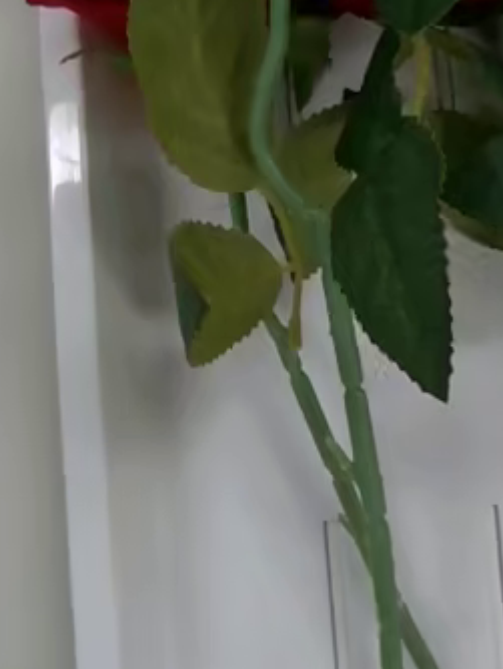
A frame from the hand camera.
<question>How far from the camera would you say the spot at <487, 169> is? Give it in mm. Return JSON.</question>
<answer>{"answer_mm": 192}</answer>
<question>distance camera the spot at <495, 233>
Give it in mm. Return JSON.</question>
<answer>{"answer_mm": 227}</answer>
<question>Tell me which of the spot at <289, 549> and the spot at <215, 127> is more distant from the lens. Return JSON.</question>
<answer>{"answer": "spot at <289, 549>"}</answer>
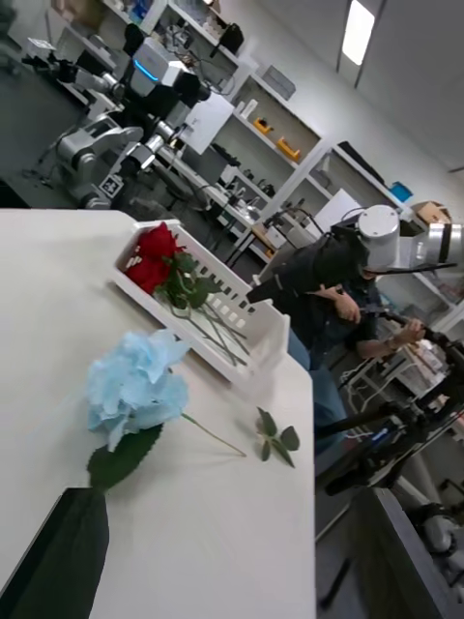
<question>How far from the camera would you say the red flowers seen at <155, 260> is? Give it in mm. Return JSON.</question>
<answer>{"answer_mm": 719}</answer>
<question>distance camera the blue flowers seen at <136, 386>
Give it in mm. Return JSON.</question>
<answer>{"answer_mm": 392}</answer>
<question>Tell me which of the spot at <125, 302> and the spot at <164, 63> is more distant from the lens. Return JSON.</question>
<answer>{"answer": "spot at <164, 63>"}</answer>
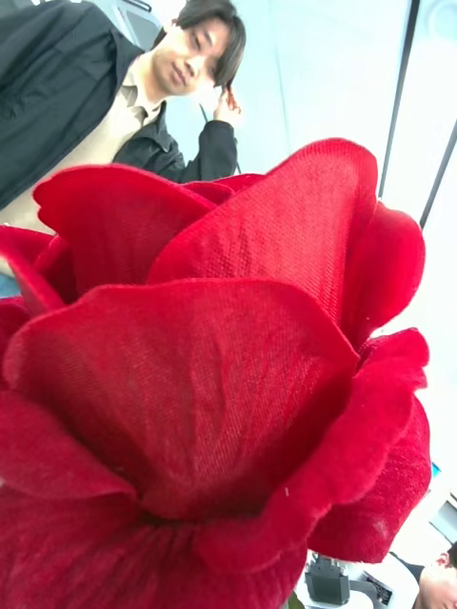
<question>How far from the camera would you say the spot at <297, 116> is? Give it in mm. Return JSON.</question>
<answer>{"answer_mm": 2370}</answer>
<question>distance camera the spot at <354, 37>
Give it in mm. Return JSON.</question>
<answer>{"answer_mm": 1676}</answer>
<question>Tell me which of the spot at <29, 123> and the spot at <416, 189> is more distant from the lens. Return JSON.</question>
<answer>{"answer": "spot at <416, 189>"}</answer>
